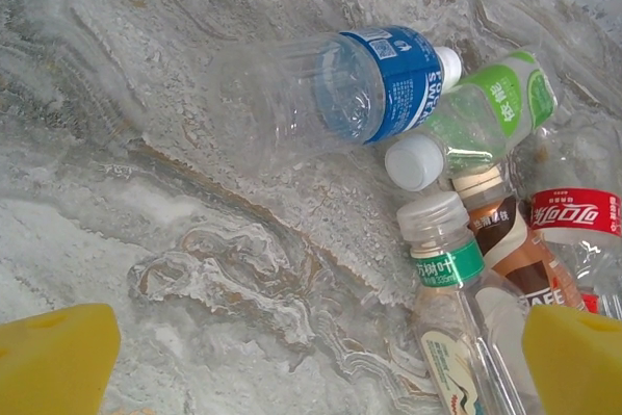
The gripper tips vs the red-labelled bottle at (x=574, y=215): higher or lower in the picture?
Lower.
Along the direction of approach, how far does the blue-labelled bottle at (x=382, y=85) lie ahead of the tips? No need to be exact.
14cm.
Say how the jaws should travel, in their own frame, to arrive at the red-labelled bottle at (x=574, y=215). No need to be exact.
Right by 19cm / down by 9cm / forward by 19cm.
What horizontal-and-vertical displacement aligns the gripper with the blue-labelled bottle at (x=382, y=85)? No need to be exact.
Right by 3cm / up by 2cm.
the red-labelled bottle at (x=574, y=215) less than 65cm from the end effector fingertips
Yep.
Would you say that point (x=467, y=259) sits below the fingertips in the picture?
Nope.
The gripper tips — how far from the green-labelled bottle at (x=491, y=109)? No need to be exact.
21cm.
